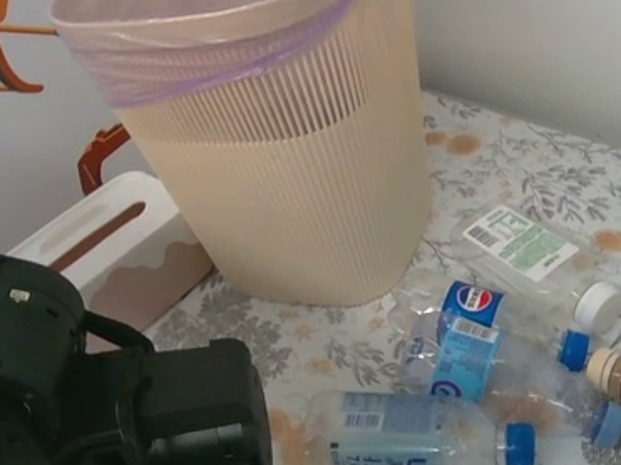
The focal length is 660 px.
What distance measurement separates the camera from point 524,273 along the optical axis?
531 millimetres

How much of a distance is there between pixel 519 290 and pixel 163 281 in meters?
0.34

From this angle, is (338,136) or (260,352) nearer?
(338,136)

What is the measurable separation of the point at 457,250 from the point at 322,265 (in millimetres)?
129

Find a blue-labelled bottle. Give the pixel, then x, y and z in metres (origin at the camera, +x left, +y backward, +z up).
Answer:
[415, 440], at (-0.071, -0.433, -0.140)

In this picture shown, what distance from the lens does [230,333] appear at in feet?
2.08

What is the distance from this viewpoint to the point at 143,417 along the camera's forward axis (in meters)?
0.29

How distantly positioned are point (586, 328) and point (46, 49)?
60.5cm

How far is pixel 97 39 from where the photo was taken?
45.8 centimetres

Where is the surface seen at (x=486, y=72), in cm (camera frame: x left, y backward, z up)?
(-22.5, -83.3, 20.4)

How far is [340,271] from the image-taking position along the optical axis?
58.6cm

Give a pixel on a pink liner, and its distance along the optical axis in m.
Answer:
[248, 42], 0.427 m

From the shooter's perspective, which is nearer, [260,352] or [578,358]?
[578,358]

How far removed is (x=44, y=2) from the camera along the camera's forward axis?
2.332 feet

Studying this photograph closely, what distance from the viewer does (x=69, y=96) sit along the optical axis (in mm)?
761

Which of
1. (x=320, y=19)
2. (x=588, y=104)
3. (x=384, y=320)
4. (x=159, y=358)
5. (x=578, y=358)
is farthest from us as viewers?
(x=588, y=104)

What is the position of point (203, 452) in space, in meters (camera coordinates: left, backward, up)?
(0.047, -0.296, -0.098)

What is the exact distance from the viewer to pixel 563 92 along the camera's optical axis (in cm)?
75.5

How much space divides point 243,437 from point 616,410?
0.28 m
